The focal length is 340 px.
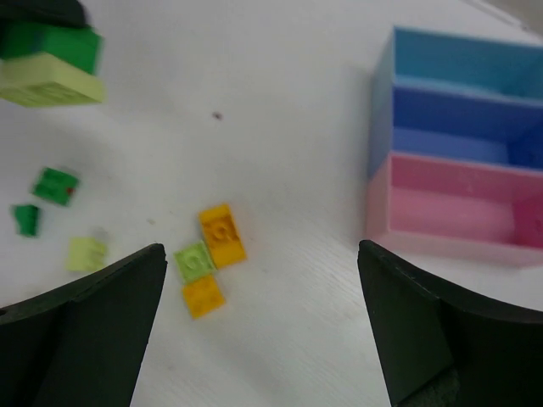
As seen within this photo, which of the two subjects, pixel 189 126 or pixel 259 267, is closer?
pixel 259 267

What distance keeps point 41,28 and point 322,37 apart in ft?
1.07

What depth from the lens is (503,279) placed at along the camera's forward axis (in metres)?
0.34

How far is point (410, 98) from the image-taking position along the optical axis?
33.5cm

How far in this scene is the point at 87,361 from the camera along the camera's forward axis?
0.09 meters

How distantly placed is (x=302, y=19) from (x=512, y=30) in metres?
0.28

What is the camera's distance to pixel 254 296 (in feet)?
1.08

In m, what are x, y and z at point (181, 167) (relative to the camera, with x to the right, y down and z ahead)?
(-0.101, -0.042, 0.370)

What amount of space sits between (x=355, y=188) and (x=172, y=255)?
205mm

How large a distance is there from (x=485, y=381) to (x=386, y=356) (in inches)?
2.15

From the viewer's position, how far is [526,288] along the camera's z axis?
0.34m

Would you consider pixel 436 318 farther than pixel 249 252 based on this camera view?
No

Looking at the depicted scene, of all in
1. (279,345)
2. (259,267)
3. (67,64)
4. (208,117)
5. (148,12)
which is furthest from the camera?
(148,12)

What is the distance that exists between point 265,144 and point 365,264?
0.26 meters

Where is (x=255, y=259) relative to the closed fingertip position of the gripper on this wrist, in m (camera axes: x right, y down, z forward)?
(-0.012, 0.035, 0.190)

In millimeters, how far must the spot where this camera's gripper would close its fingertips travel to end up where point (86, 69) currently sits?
173

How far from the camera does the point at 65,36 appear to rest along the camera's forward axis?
0.20 meters

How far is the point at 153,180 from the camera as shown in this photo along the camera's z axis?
14.34 inches

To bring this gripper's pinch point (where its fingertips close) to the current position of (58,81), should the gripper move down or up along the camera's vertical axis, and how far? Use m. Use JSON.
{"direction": "up", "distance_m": 0.093}

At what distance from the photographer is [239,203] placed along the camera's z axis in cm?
35.8

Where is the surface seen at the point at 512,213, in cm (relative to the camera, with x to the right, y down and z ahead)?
(25.7, 0.8, 35.7)

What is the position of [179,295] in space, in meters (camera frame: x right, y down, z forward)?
(-0.092, 0.088, 0.327)

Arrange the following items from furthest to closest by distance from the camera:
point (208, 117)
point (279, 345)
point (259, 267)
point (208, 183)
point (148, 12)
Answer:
point (148, 12) > point (208, 117) > point (208, 183) > point (259, 267) > point (279, 345)

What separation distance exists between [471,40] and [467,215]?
18.4 centimetres

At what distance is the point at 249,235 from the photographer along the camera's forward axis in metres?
0.35

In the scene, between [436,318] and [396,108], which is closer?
[436,318]

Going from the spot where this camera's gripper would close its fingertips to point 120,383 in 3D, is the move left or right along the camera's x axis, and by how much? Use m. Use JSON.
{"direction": "left", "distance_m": 0.043}
